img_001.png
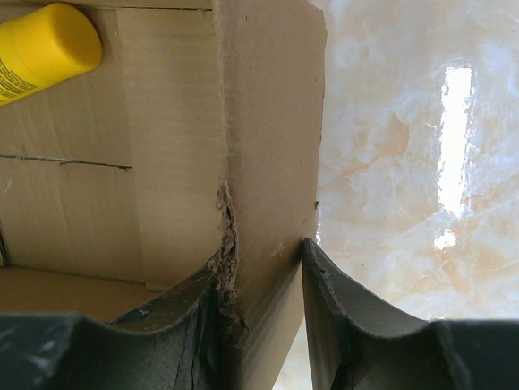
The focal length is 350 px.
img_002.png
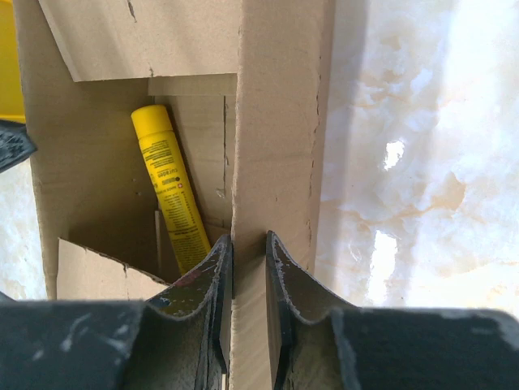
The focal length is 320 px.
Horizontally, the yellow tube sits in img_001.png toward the left.
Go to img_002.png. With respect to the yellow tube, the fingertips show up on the right side of the frame.
